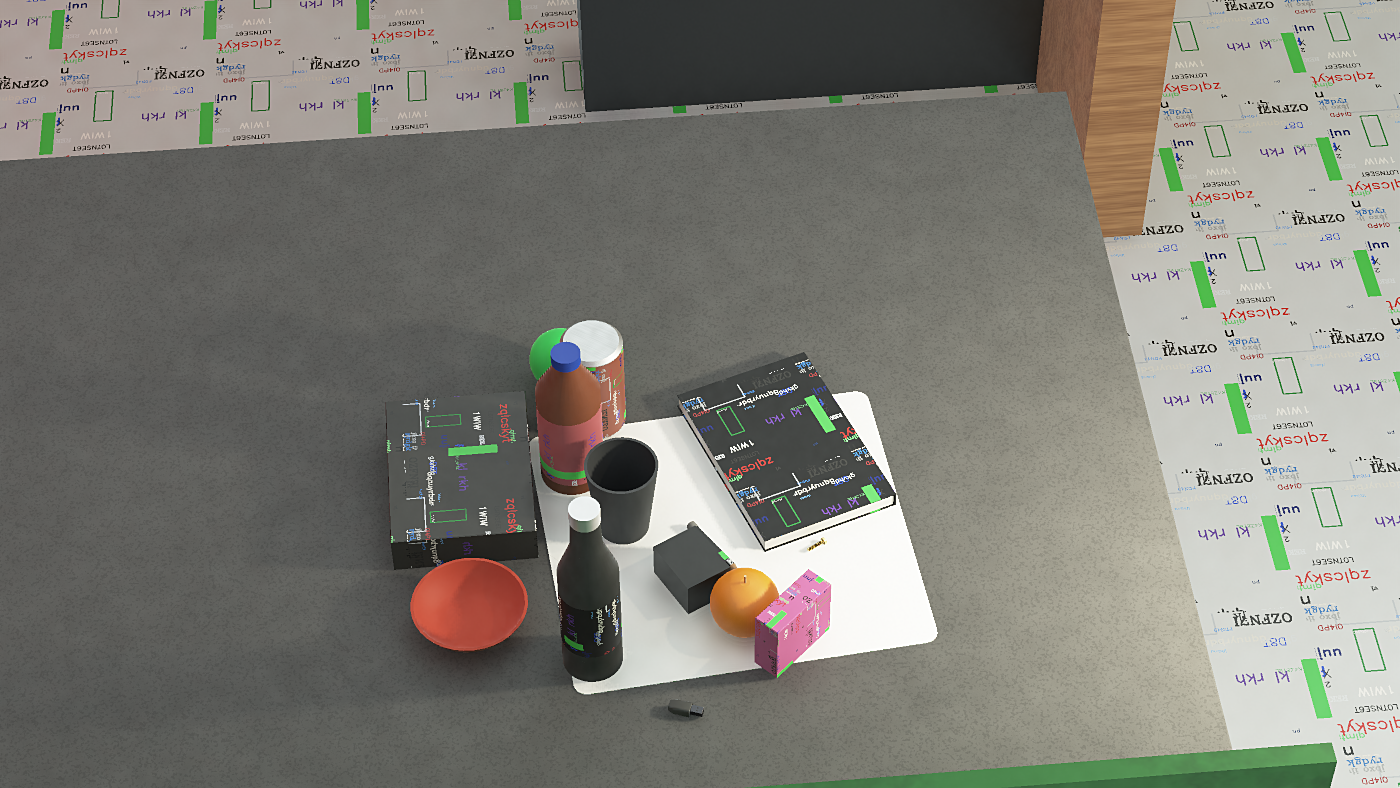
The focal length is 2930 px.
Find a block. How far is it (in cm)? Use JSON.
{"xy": [689, 568], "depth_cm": 292.9}
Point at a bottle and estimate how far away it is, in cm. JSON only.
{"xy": [567, 419], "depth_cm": 295.9}
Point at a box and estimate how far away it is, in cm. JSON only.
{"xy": [792, 623], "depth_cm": 284.9}
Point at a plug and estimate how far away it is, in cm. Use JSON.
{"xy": [685, 708], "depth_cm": 285.3}
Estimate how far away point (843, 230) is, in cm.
330.5
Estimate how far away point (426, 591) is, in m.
2.939
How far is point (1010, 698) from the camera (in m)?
2.871
